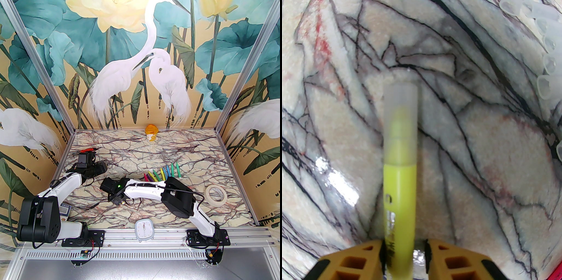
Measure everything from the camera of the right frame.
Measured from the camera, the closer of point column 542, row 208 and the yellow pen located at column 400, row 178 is the yellow pen located at column 400, row 178.
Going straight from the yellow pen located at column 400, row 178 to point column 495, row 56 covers 8.4 centimetres.
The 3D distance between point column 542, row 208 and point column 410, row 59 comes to 12.8 centimetres.
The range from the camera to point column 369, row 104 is 8.7 centimetres.
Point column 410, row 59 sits 8.8 centimetres from the camera.
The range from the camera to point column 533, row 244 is 10.1 centimetres.
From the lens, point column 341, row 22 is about 8.3 centimetres away.
